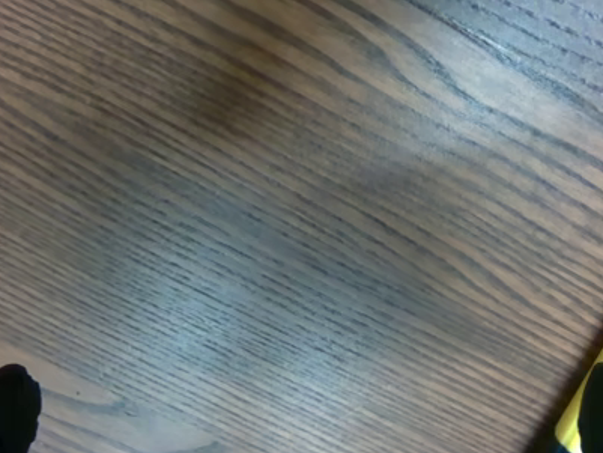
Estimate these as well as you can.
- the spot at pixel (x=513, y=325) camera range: 16 cm
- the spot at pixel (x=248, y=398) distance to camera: 18 cm
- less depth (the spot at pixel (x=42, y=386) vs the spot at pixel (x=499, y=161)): the spot at pixel (x=499, y=161)
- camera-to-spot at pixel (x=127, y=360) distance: 18 cm
